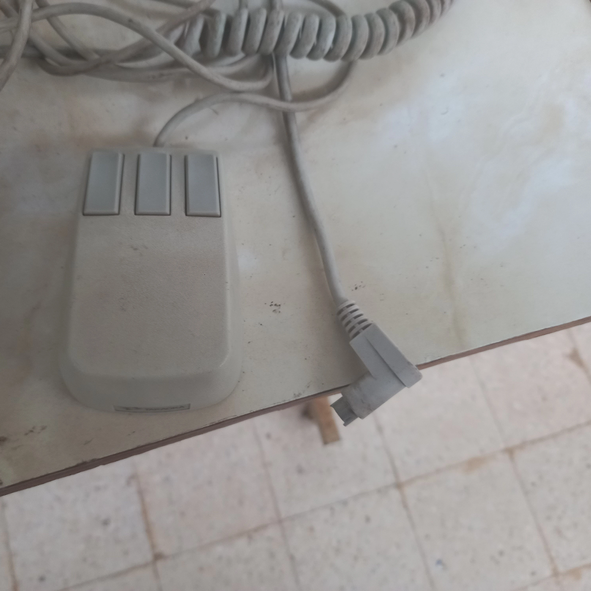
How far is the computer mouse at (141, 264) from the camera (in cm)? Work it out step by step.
Edges: (150, 147), (150, 413)
Actual size ≈ 9.4 cm
Size in the image = 413 - 147 = 266 px
Focal length ≈ 570 px
Depth = focal length * actual size / size in the image = 570 * 9.4 / 266 = 20.1 cm
